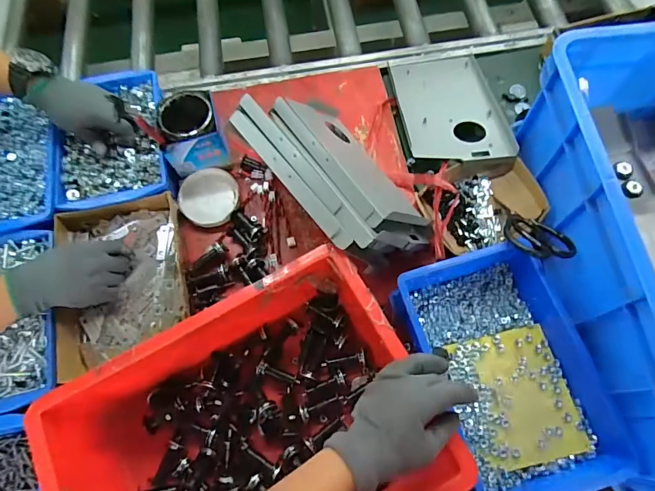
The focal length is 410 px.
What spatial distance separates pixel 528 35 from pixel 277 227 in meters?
0.619

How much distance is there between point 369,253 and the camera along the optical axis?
63.5 centimetres

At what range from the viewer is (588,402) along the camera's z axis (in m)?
0.530

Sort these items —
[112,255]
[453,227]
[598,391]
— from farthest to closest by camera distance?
[453,227] → [112,255] → [598,391]

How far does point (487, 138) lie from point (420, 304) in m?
0.304

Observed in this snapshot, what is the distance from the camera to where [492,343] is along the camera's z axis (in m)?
0.571

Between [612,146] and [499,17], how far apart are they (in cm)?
68.4

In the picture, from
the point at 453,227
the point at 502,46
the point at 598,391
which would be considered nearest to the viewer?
the point at 598,391

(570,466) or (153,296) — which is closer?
(570,466)

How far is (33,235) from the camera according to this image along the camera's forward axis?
62.4 centimetres

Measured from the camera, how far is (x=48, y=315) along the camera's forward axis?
568 mm

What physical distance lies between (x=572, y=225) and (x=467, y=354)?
8.95 inches

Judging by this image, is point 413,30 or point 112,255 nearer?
point 112,255

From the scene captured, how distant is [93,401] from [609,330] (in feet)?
2.112

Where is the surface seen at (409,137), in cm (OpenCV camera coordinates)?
(14.0, -18.5, 69.8)

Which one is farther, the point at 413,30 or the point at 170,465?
the point at 413,30

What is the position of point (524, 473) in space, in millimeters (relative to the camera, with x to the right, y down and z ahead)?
(252, 293, 522)

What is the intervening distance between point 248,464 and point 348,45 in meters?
0.791

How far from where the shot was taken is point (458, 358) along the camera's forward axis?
56.4 centimetres

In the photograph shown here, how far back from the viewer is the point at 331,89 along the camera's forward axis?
769mm

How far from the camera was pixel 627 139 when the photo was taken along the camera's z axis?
662 millimetres

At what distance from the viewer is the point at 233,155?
28.50 inches

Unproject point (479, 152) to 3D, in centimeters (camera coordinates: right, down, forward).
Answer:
(24.8, -15.3, 66.6)
